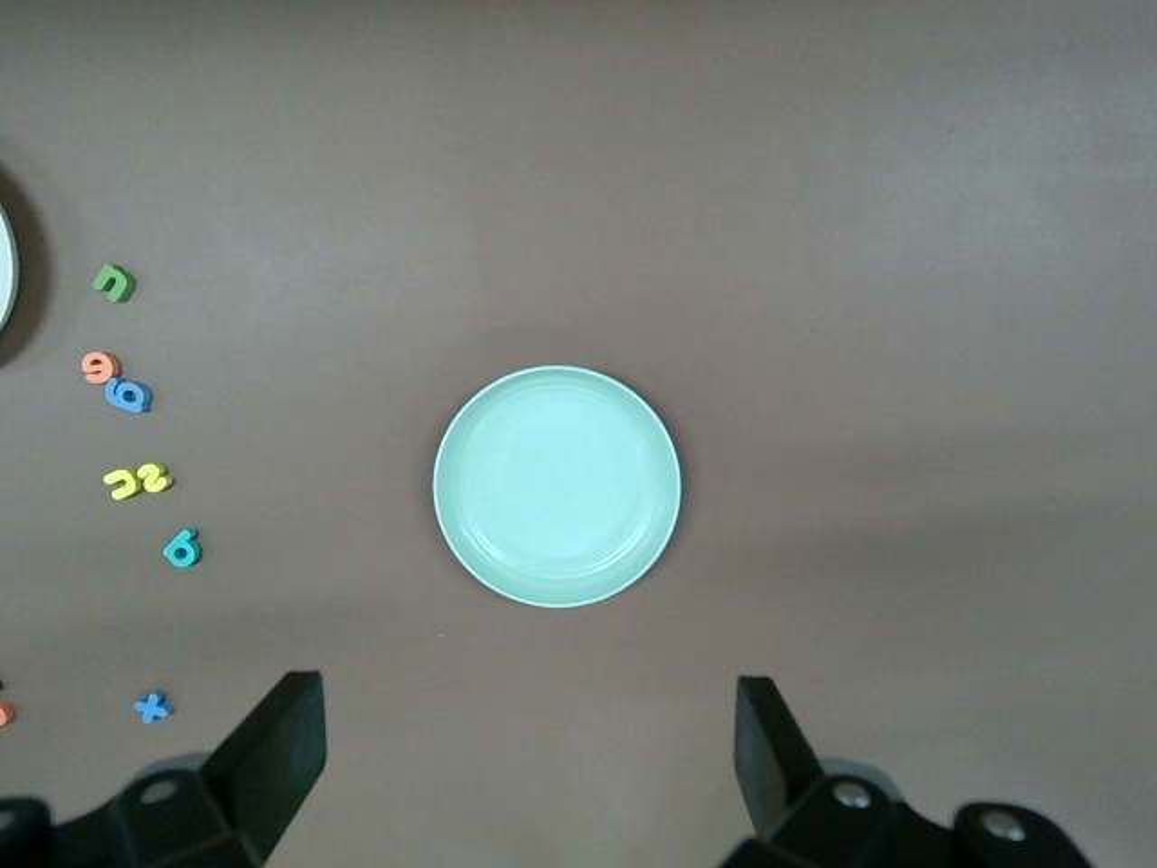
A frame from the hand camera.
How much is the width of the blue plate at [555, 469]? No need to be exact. 20 cm
